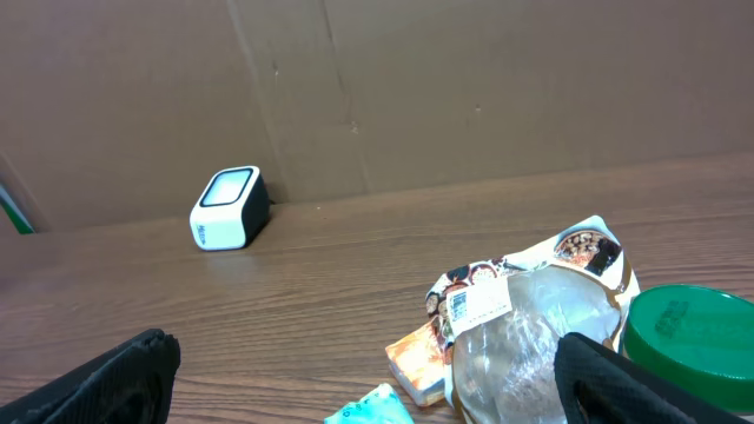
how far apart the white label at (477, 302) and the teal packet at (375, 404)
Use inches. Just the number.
3.9
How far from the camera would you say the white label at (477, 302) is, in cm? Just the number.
26.6
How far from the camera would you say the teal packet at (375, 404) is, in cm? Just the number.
25.5
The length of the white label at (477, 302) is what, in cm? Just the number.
4.6
